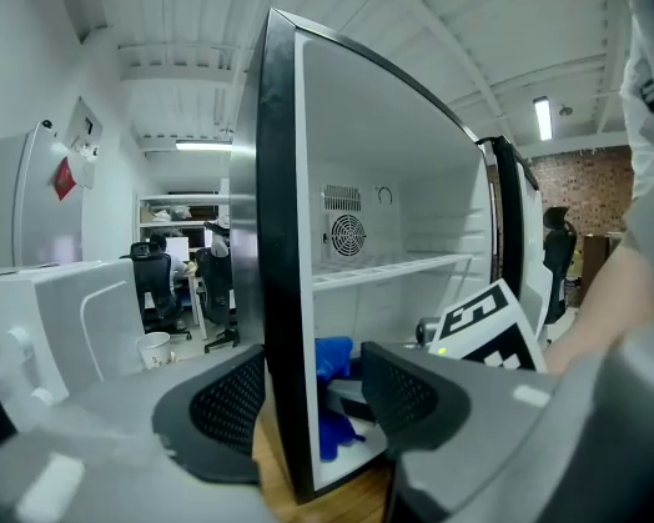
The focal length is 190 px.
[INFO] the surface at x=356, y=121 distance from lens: 8.0 inches.
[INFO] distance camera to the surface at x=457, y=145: 9.9 inches.
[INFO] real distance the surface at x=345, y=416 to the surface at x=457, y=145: 15.9 inches.
